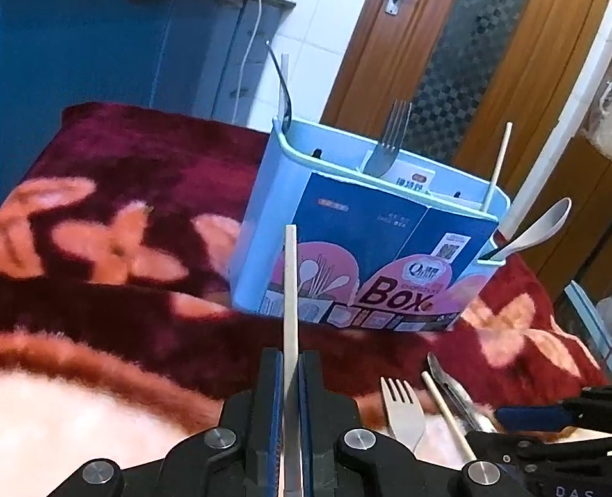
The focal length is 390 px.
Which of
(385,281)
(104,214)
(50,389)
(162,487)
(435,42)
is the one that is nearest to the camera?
(162,487)

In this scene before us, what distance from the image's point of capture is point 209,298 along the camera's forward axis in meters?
0.264

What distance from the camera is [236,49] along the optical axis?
115.7 centimetres

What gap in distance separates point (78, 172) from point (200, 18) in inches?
30.03

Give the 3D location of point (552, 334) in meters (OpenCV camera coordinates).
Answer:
(0.265, 0.090, 0.358)

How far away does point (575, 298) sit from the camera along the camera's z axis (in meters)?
0.582

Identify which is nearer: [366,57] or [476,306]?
[476,306]

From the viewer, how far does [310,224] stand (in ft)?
0.681

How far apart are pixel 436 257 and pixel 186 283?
0.548ft

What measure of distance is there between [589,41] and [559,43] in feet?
0.459

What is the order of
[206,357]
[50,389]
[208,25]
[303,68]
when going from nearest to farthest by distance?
[50,389]
[206,357]
[208,25]
[303,68]

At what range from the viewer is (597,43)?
3.530 feet

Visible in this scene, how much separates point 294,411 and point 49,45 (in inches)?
25.64

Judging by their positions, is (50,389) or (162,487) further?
(50,389)

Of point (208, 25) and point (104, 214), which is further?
point (208, 25)

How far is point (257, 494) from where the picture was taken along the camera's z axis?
0.215 ft

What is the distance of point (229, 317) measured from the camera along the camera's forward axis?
0.237m

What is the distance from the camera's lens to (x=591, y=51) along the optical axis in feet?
3.617

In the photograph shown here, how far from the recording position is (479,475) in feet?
0.207

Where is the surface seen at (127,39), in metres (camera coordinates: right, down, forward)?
(-0.350, -0.417, 0.646)

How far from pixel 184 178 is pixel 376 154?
0.621 feet

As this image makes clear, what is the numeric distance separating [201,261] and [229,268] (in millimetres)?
21

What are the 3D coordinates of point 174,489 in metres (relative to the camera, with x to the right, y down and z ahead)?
(-0.024, 0.044, 0.060)
